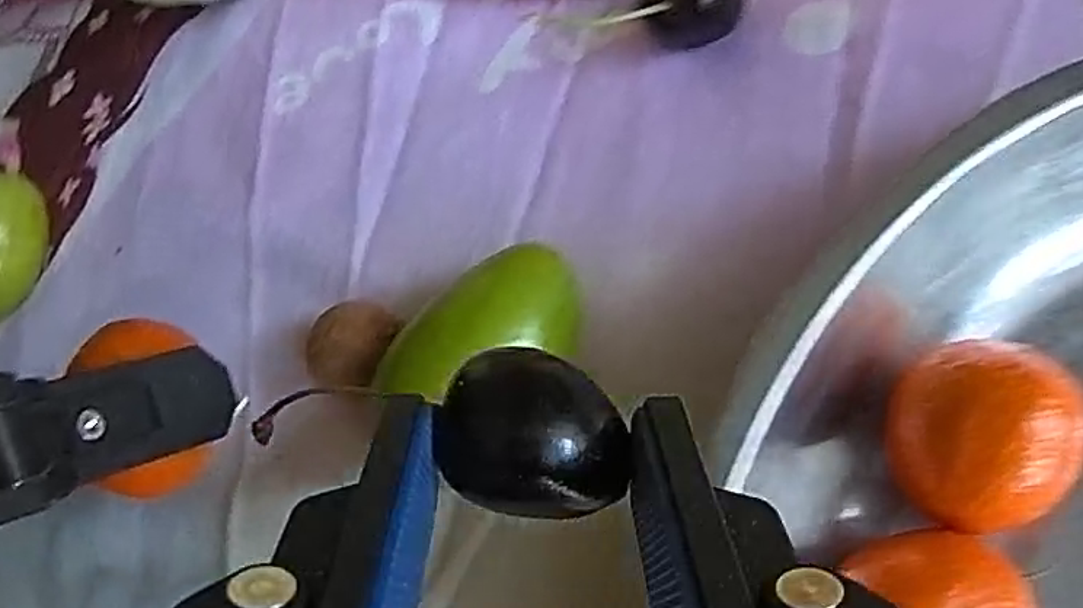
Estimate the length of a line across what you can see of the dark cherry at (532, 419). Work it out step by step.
Physical span ~ 2.3 cm
Opposite edges: (532, 349), (532, 517)
Span in the image = 517 - 349 = 168 px
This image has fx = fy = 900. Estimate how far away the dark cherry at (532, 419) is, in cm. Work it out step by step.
Distance = focal length * physical span / span in the image = 900 * 2.3 / 168 = 12.3 cm
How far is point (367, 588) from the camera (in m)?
0.08
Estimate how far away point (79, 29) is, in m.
0.33
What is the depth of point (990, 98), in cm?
17.9
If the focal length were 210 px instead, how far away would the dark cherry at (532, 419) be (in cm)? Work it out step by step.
Distance = focal length * physical span / span in the image = 210 * 2.3 / 168 = 2.9 cm
